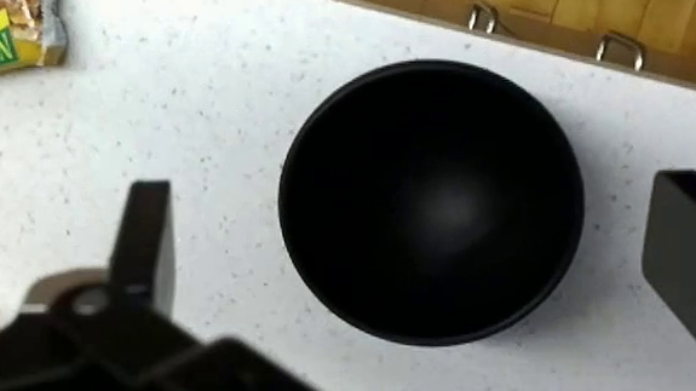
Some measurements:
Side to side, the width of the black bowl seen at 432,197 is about 5.0 inches.
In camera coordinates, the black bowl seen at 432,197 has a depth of 16.6 inches.
